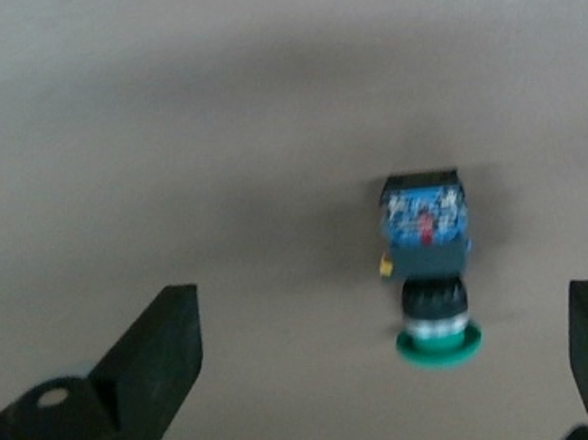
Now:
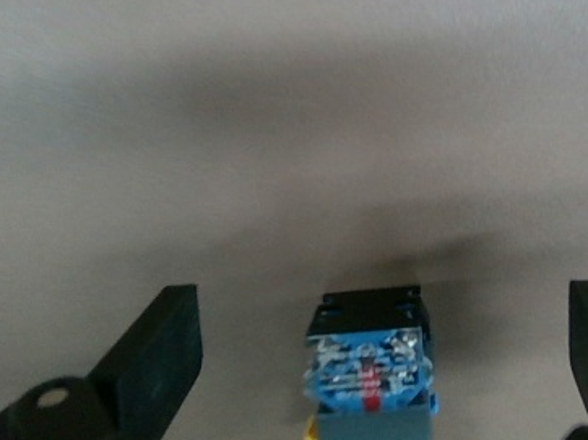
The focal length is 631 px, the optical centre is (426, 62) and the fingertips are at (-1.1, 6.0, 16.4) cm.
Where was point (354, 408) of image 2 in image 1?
[414, 243]
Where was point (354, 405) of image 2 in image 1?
[414, 241]
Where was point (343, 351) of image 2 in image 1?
[407, 204]
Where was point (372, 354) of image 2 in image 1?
[426, 207]
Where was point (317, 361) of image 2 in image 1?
[389, 211]
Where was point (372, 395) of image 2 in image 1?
[426, 234]
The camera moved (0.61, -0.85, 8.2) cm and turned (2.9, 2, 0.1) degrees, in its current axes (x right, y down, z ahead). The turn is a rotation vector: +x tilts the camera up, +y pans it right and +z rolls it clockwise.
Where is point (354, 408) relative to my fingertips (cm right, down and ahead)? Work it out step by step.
Match in image 1: (414, 243)
Lens distortion: small
With the camera's turn undone = (414, 243) rotated by (-2.9, -2, -0.1) degrees = (392, 278)
Parallax in y = 278 − 408 = -130 px
Pixels from centre = 278 − 62 = 216 px
Depth = (focal length × move down − pixels from centre × move ahead) ÷ parallax = (631 × (-0.85) − 216 × 8.2) ÷ (-130) = (-536.35 − 1771.2) ÷ (-130) = -2307.55 ÷ (-130) = 17.8 cm
Right of the camera = (x − centre x) × depth ÷ focal length = (354 − 426) × 17.8 ÷ 631 = -2.0 cm
Down from the camera = (y − centre y) × depth ÷ focal length = (408 − 62) × 17.8 ÷ 631 = 9.8 cm
Offset = (right, down, depth) − fingertips = (-2.0, 9.8, 17.8) − (-1.1, 6.0, 16.4) = (-0.9, 3.8, 1.4) cm
Would the fingertips close on that exact spot? no
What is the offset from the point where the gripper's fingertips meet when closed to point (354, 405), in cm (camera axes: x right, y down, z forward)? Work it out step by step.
Match in image 1: (414, 241)
Lens distortion: small
With the camera's turn undone = (414, 241) rotated by (-2.9, -2, -0.1) degrees = (392, 276)
Parallax in y = 276 − 405 = -129 px
Pixels from centre = 276 − 62 = 214 px
Depth = (focal length × move down − pixels from centre × move ahead) ÷ parallax = (631 × (-0.85) − 214 × 8.2) ÷ (-129) = (-536.35 − 1754.8) ÷ (-129) = -2291.15 ÷ (-129) = 17.8 cm
Right of the camera = (x − centre x) × depth ÷ focal length = (354 − 426) × 17.8 ÷ 631 = -2.0 cm
Down from the camera = (y − centre y) × depth ÷ focal length = (405 − 62) × 17.8 ÷ 631 = 9.7 cm
Offset = (right, down, depth) − fingertips = (-2.0, 9.7, 17.8) − (-1.1, 6.0, 16.4) = (-0.9, 3.7, 1.4) cm
Would the fingertips close on that exact spot? no
